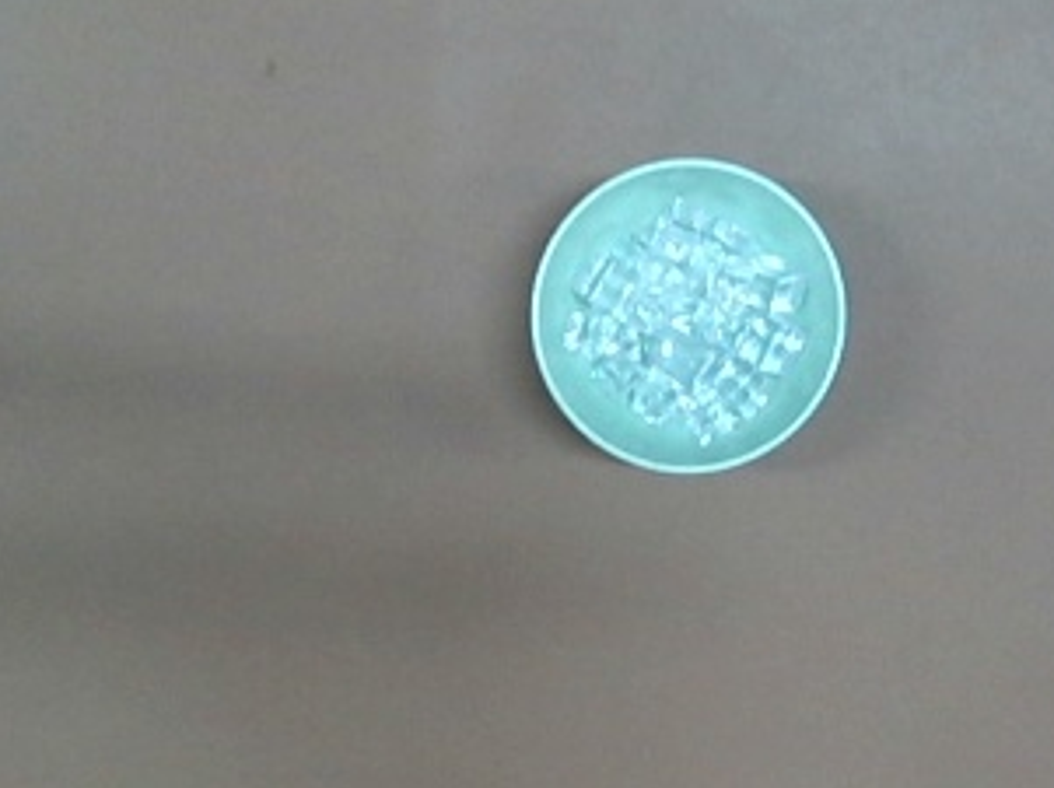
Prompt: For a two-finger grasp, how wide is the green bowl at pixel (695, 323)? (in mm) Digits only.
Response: 141

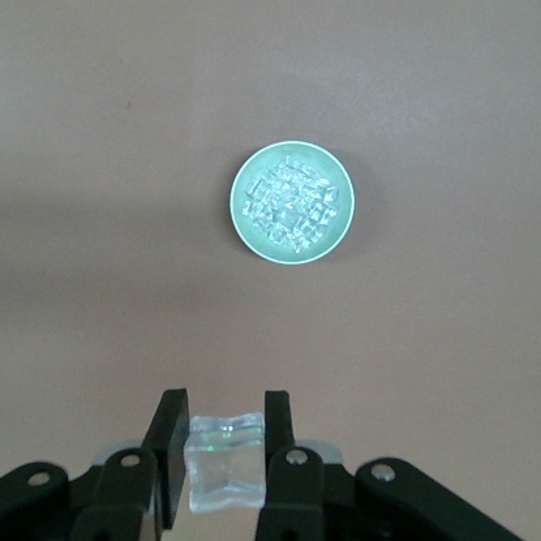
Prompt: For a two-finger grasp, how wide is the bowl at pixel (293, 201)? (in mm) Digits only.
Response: 140

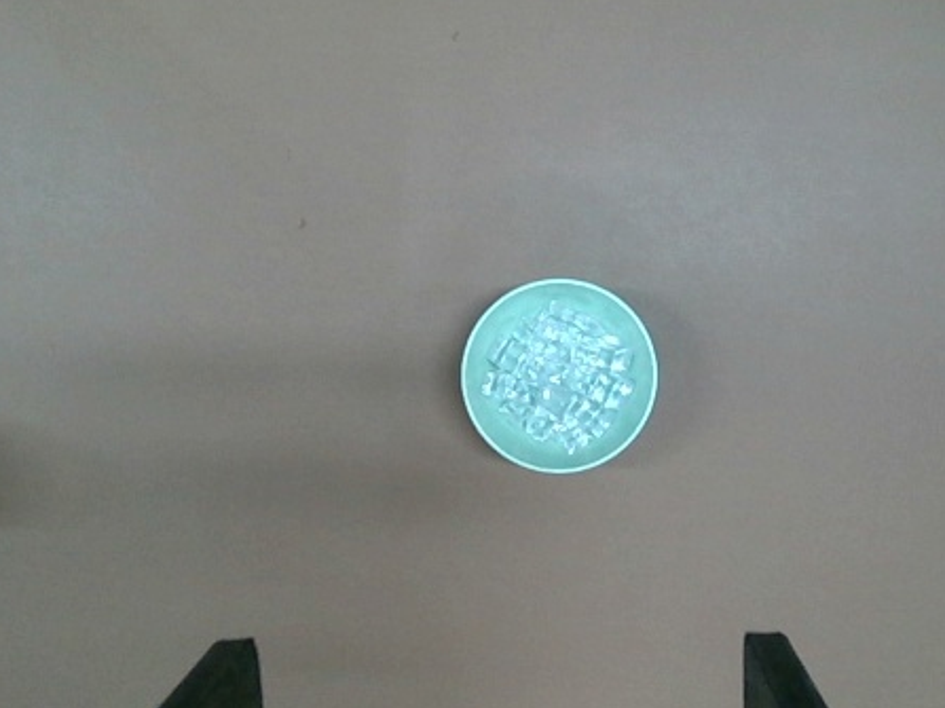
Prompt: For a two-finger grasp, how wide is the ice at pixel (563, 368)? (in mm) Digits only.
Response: 97

